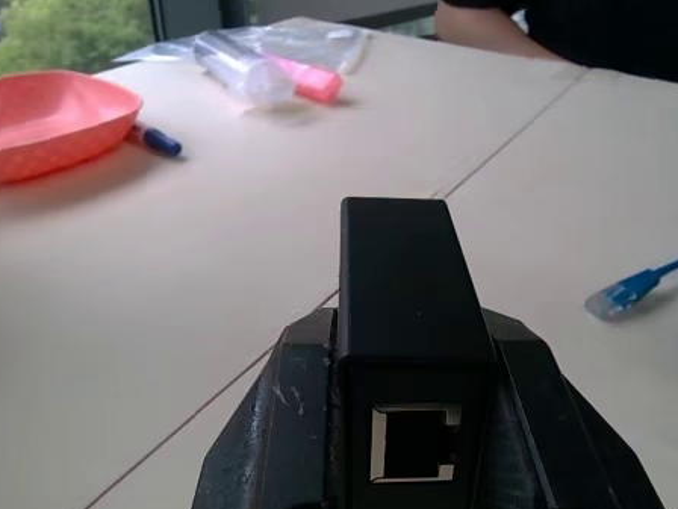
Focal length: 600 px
**Question:** How far into the scene is the small black box, counting from the camera? [centimeters] Digits only.
**Answer:** 6.7

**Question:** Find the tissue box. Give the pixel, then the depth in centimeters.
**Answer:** not in view

